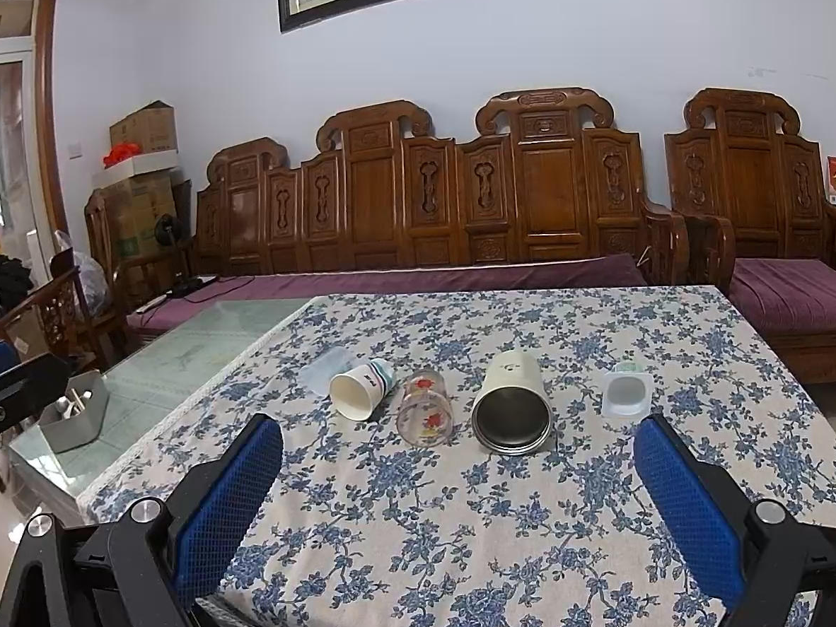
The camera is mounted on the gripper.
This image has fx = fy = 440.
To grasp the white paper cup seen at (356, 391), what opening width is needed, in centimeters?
About 6.4 centimeters, judging by the image.
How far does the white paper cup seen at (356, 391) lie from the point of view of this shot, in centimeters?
Somewhere near 56.7 centimeters.
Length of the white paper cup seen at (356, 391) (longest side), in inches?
Somewhere around 3.8 inches.
